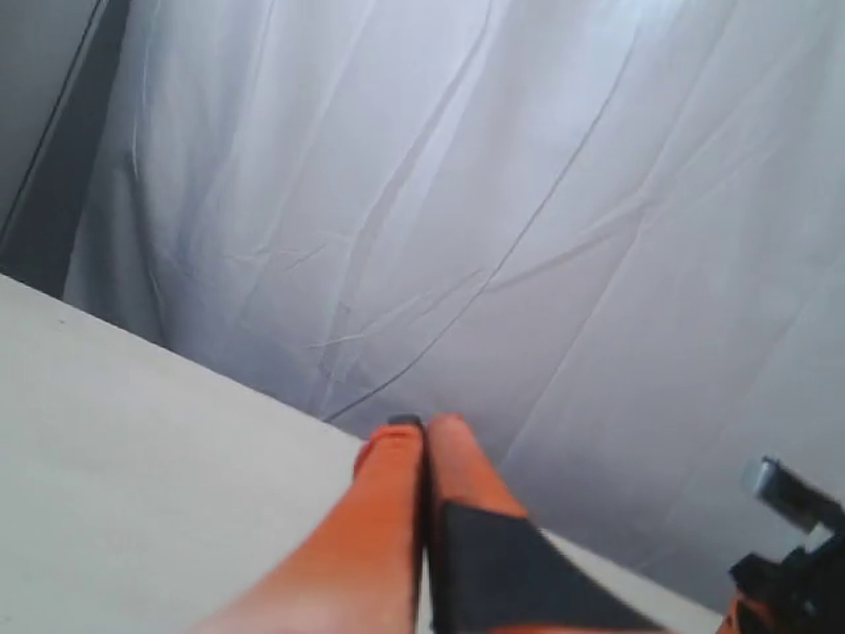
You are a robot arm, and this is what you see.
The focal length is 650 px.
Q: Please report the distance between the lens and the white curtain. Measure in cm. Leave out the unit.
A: 82.9
